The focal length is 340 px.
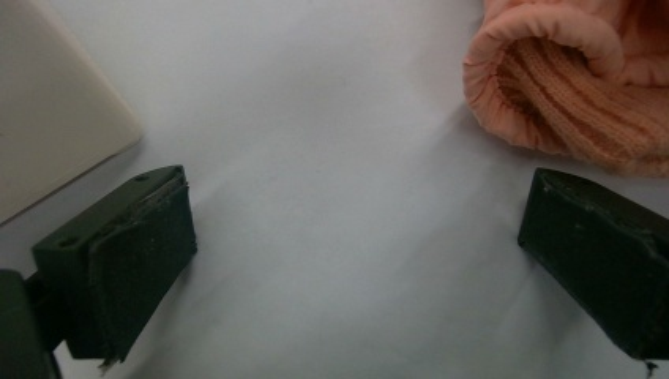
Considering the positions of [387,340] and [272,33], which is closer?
[387,340]

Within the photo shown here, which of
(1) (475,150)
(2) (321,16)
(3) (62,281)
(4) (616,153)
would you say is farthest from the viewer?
(2) (321,16)

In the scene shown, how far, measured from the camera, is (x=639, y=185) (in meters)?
0.11

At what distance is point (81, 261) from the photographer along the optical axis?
0.168ft

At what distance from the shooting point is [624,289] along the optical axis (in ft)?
0.20

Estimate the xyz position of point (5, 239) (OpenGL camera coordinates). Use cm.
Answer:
(-8.6, -1.3, -8.9)

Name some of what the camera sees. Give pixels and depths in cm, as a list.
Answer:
- knitted cuff [543,103]: 9.0 cm

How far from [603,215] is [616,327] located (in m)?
0.02

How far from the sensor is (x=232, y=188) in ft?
0.34

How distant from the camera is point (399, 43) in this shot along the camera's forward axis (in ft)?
0.42

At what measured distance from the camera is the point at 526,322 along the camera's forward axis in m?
0.08

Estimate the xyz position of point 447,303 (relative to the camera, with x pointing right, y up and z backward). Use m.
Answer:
(0.030, -0.031, -0.092)

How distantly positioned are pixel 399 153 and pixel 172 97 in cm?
7.8

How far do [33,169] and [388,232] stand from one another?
0.11 m

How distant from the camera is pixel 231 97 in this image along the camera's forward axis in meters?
0.12

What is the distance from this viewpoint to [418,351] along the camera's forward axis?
0.09m

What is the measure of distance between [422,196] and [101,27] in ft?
0.43

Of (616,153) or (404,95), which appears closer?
(616,153)
